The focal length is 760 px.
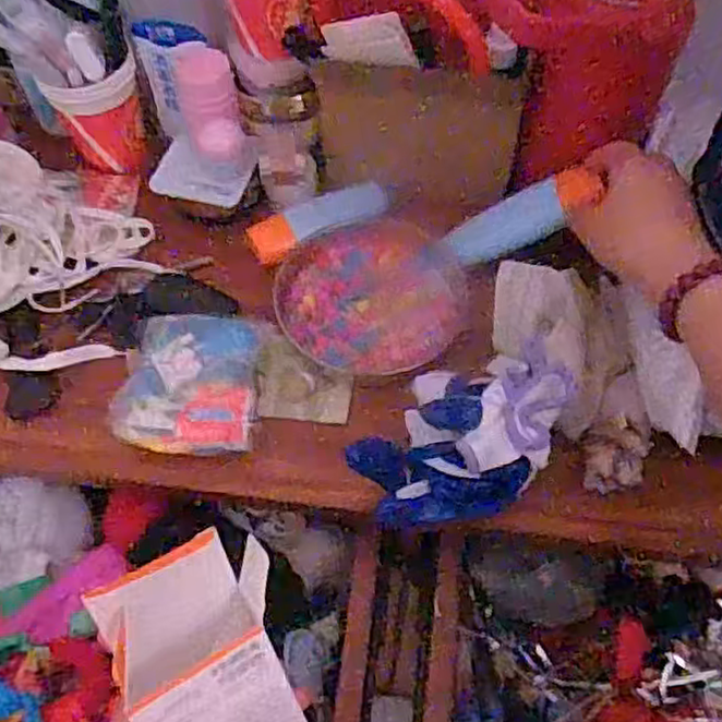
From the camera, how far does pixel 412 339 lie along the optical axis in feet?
1.791

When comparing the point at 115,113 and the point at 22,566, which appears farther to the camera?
the point at 115,113

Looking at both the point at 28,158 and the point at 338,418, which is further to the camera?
the point at 28,158

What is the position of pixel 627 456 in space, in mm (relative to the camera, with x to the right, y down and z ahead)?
(169, 60, 480)

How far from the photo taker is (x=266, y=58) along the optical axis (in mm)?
544

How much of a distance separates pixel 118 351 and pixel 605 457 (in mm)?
340

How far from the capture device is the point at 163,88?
58.0 cm

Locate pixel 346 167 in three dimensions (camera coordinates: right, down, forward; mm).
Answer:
(-11, -150, 588)

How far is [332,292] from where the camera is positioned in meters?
0.571

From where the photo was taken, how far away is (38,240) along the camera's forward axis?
56.2 cm

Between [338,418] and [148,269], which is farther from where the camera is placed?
[148,269]

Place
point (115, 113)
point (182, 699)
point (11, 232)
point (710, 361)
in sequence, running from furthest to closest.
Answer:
1. point (115, 113)
2. point (11, 232)
3. point (710, 361)
4. point (182, 699)

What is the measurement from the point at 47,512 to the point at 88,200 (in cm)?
25.1

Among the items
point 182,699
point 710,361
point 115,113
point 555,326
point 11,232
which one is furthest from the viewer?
point 115,113

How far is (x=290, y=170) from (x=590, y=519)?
0.339 m

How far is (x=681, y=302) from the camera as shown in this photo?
0.382 metres

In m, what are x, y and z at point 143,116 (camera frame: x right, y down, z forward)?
(-0.179, -0.202, 0.625)

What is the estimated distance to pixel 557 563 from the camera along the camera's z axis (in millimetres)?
522

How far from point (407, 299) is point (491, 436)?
17.0cm

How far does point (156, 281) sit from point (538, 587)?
0.350 metres

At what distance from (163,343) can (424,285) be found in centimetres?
19.5

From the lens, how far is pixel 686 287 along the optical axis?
1.242 feet

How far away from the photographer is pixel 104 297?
0.560 m
